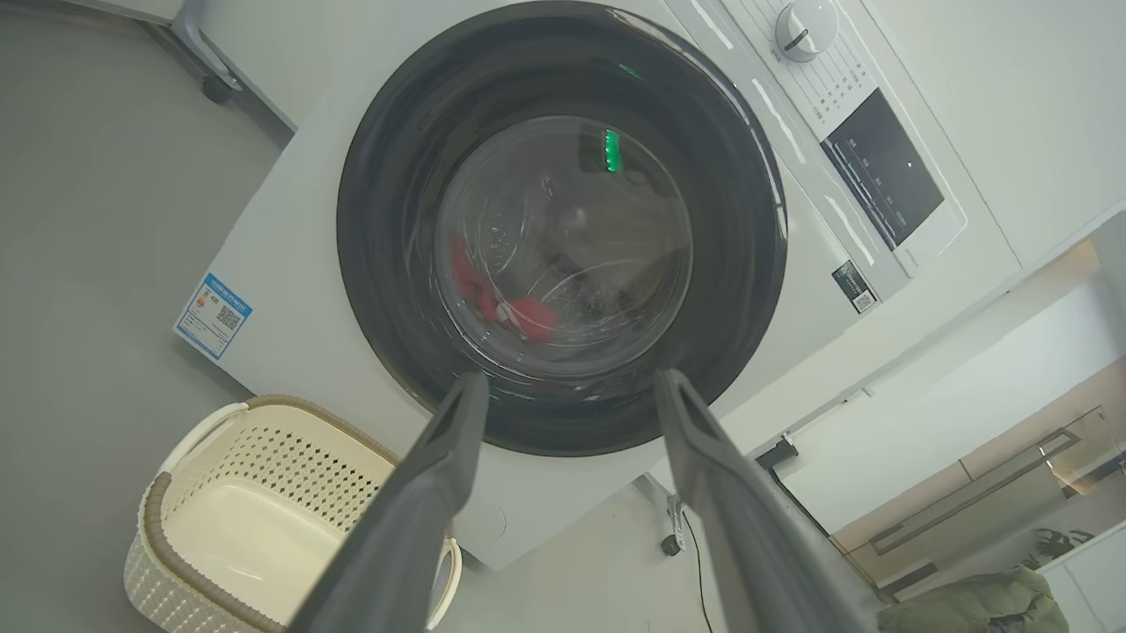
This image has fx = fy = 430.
The segment joining the basket located at 264,486 and the blue sticker located at 216,313 has a length of 0.211 metres.
The span of the blue sticker located at 216,313 from edge to edge is 0.063 metres.
